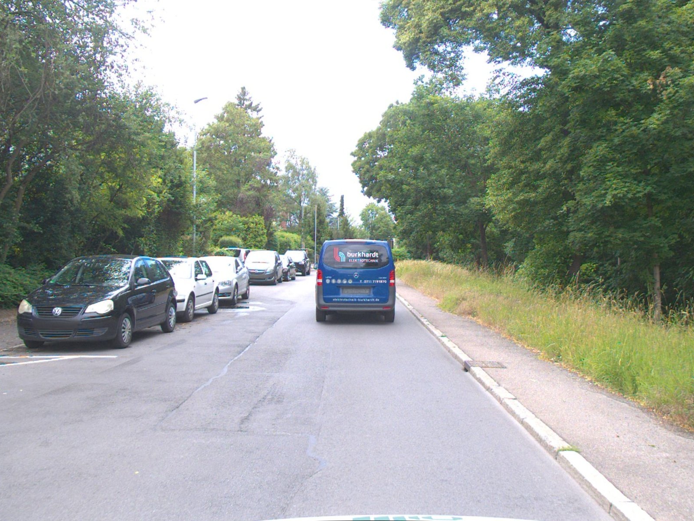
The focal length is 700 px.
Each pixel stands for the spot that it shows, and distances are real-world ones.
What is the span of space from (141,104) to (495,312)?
10942mm

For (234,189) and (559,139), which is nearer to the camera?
(559,139)

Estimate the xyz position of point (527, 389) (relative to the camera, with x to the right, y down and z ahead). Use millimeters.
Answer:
(2029, 1387, 7831)

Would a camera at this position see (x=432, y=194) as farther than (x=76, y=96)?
Yes

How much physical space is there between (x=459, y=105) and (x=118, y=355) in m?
27.4

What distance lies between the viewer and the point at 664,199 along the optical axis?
53.6 feet

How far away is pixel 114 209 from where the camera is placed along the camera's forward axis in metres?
20.0

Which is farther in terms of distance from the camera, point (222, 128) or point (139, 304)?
point (222, 128)

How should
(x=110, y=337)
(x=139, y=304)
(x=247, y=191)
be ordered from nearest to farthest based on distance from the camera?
(x=110, y=337), (x=139, y=304), (x=247, y=191)

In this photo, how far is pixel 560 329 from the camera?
34.8 feet

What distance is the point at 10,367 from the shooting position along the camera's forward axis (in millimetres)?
9639

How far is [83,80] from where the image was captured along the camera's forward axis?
15.8 metres

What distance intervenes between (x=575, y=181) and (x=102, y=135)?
11983 mm

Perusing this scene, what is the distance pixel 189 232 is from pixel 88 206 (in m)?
13.7

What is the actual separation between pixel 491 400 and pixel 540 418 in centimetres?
111

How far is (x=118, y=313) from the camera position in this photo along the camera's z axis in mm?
11085

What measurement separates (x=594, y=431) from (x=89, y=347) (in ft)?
27.4

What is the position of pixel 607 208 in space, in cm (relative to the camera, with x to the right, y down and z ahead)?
(618, -118, 1640)

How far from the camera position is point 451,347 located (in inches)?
463

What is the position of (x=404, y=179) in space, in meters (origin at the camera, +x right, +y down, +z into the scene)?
(2.88, -3.86, 35.24)

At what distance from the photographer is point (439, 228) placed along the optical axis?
125 ft

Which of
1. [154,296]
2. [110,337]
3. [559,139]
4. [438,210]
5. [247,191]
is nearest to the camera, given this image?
[110,337]

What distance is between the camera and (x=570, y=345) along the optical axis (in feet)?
32.8
